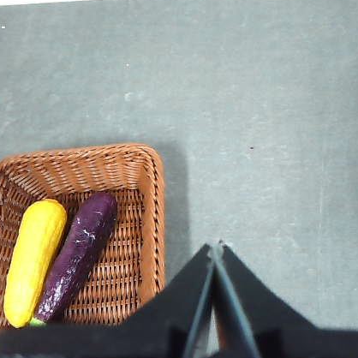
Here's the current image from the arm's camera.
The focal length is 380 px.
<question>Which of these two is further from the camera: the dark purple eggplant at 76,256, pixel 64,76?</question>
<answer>Pixel 64,76</answer>
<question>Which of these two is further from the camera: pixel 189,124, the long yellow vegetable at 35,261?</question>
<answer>Pixel 189,124</answer>
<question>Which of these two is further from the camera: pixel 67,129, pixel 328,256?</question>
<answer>Pixel 67,129</answer>
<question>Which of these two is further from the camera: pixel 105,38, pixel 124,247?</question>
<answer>Pixel 105,38</answer>
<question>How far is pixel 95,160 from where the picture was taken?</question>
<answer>About 17.3 inches</answer>
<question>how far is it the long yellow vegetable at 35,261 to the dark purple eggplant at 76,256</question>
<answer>About 1.6 inches</answer>
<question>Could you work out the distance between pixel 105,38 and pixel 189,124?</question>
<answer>About 7.8 inches</answer>
